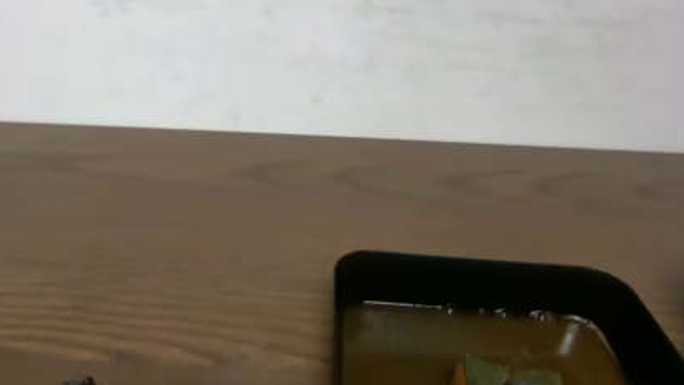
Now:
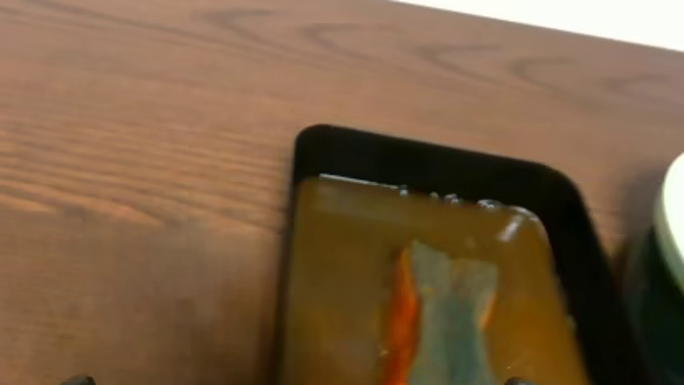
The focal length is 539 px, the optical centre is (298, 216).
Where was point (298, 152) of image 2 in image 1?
[338, 282]
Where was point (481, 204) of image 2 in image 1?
[532, 315]
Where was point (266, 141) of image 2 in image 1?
[306, 275]
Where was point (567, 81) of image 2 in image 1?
[595, 192]
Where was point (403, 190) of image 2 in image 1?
[449, 310]
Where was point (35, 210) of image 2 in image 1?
[87, 358]
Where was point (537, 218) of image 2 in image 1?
[594, 325]
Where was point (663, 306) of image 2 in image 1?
out of view
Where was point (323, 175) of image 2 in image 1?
[366, 302]
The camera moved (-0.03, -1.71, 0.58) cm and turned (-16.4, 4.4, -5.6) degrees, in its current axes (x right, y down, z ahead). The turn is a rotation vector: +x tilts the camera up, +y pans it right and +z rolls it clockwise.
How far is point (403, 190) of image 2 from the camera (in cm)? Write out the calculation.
Same point in image 1: (449, 310)
Lens distortion: small
Corrected for the turn = (449, 310) rotated by (16.4, -4.4, 5.6) degrees = (401, 166)
Shift in y = 166 − 190 = -24 px
Pixels from centre = 166 − 216 = -50 px
Depth = (focal length × move down − pixels from centre × move ahead) / shift = (539 × (-1.71) − (-50) × 0.58) / (-24) = (-921.69 − (-29)) / (-24) = -892.69 / (-24) = 37.2 cm
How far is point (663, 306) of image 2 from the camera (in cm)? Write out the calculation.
Same point in image 1: out of view, so can't triangulate
Estimated depth ≈ 34.0 cm
